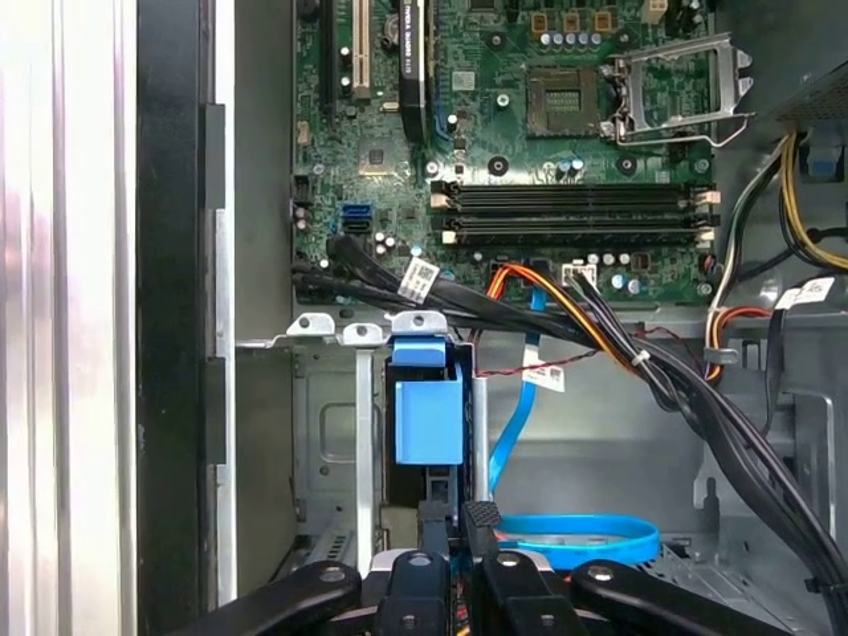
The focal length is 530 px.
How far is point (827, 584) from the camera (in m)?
0.187
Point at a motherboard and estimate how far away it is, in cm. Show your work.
Pixel: (457, 146)
Opposite edges: (296, 152), (710, 152)
Size in the image = 710 - 296 = 414 px
Actual size ≈ 24.2 cm
Depth = focal length * actual size / size in the image = 530 * 24.2 / 414 = 31.0 cm
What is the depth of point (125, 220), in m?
0.332
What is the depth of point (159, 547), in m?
0.150
